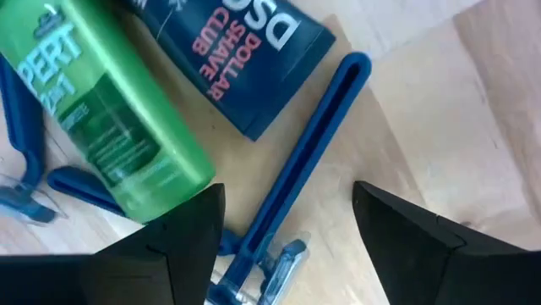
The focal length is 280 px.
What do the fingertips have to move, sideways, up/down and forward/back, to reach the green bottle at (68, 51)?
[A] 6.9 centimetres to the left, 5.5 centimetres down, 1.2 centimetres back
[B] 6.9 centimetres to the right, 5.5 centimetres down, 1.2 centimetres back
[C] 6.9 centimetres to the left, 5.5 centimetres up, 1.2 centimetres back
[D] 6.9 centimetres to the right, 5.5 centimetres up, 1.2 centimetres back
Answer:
[C]
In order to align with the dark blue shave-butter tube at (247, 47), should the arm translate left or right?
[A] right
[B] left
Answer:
[B]
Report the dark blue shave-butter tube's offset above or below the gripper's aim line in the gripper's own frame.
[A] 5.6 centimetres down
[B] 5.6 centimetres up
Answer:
[B]
